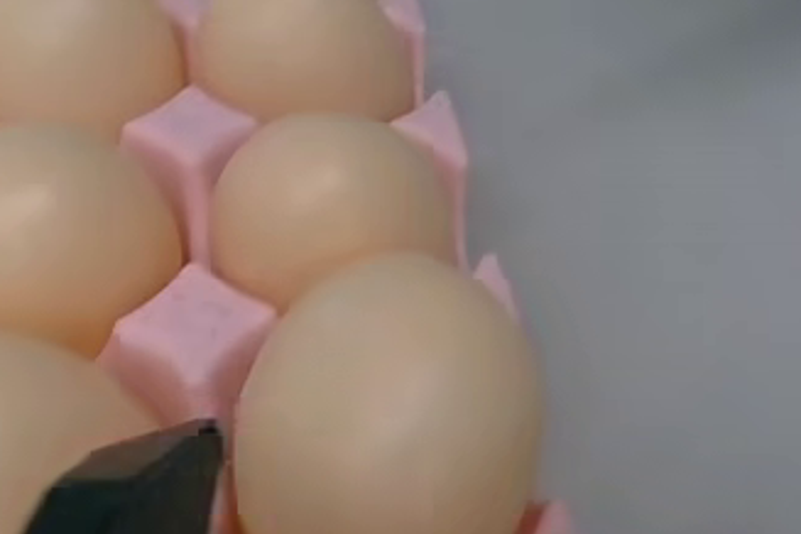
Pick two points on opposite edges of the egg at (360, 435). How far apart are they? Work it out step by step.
Real size ≈ 3.9 cm
Edge pixels: (237, 487), (535, 362)
Apparent size = √((535 − 237)² + (487 − 362)²) = 323 px
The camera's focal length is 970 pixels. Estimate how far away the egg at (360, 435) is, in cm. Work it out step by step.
Depth = focal length × real size / apparent size = 970 × 3.9 / 323 = 11.7 cm
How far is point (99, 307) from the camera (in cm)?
13.3
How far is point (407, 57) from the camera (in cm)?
18.1
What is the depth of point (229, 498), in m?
0.119
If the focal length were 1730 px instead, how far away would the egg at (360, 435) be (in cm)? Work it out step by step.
Depth = focal length × real size / apparent size = 1730 × 3.9 / 323 = 20.9 cm
